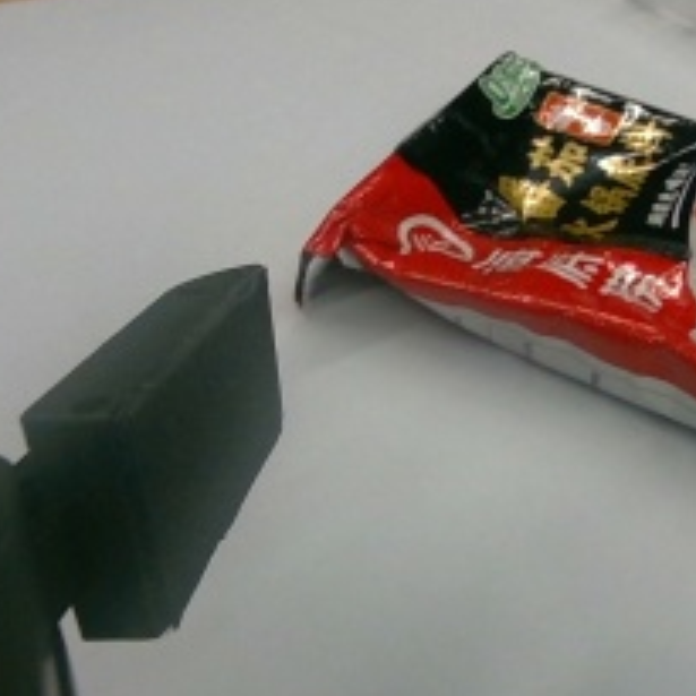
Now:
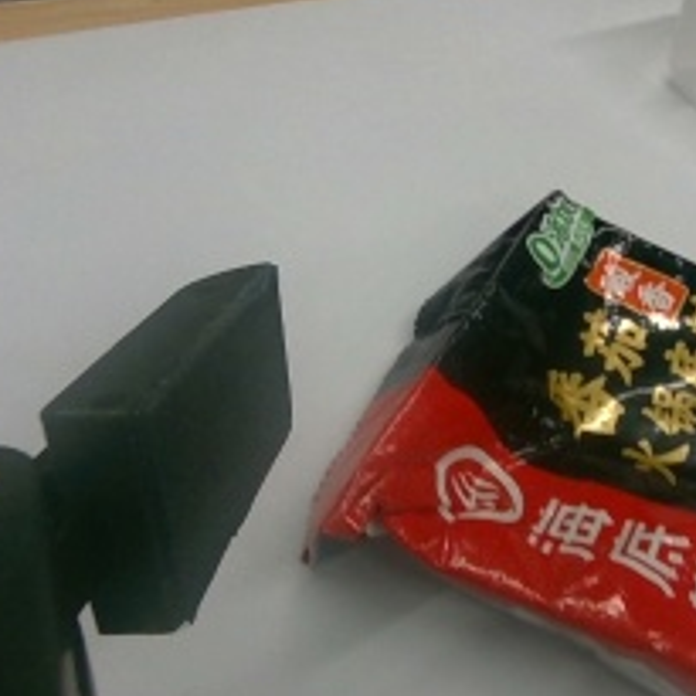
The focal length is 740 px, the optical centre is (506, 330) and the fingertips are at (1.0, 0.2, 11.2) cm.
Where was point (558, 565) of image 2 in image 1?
[495, 276]
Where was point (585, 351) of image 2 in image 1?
[532, 165]
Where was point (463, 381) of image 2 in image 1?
[420, 163]
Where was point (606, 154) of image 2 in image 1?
[566, 49]
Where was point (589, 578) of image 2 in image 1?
[518, 280]
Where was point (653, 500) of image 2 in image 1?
[579, 243]
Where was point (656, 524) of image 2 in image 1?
[578, 251]
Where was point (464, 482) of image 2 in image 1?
[424, 240]
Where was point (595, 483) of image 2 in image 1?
[533, 238]
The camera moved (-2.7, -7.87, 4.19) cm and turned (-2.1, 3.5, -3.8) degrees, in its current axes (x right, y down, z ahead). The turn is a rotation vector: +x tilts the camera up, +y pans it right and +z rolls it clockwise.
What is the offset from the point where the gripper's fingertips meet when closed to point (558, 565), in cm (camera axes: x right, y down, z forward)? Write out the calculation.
Same point in image 1: (495, 276)
Lens distortion: small
Corrected for the turn = (495, 276) rotated by (2.1, -3.5, 3.8) degrees = (454, 246)
Disparity in y = 246 − 565 = -319 px
Pixels from centre = 246 − 330 = -84 px
Depth = (focal length × move down − pixels from centre × move ahead) ÷ disparity = (740 × (-7.87) − (-84) × 4.19) ÷ (-319) = (-5823.8 − (-351.96)) ÷ (-319) = -5471.84 ÷ (-319) = 17.2 cm
Right of the camera = (x − centre x) × depth ÷ focal length = (558 − 506) × 17.2 ÷ 740 = 1.2 cm
Down from the camera = (y − centre y) × depth ÷ focal length = (565 − 330) × 17.2 ÷ 740 = 5.5 cm
Offset = (right, down, depth) − fingertips = (1.2, 5.5, 17.2) − (1.0, 0.2, 11.2) = (0.2, 5.3, 6.0) cm
Between the fingers? no
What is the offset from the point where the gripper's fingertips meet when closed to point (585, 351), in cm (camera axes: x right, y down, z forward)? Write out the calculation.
Same point in image 1: (532, 165)
Lens distortion: small
Corrected for the turn = (532, 165) rotated by (2.1, -3.5, 3.8) degrees = (499, 137)
Disparity in y = 137 − 351 = -214 px
Pixels from centre = 137 − 330 = -193 px
Depth = (focal length × move down − pixels from centre × move ahead) ÷ disparity = (740 × (-7.87) − (-193) × 4.19) ÷ (-214) = (-5823.8 − (-808.67)) ÷ (-214) = -5015.13 ÷ (-214) = 23.4 cm
Right of the camera = (x − centre x) × depth ÷ focal length = (585 − 506) × 23.4 ÷ 740 = 2.5 cm
Down from the camera = (y − centre y) × depth ÷ focal length = (351 − 330) × 23.4 ÷ 740 = 0.7 cm
Offset = (right, down, depth) − fingertips = (2.5, 0.7, 23.4) − (1.0, 0.2, 11.2) = (1.5, 0.5, 12.2) cm
Between the fingers? no
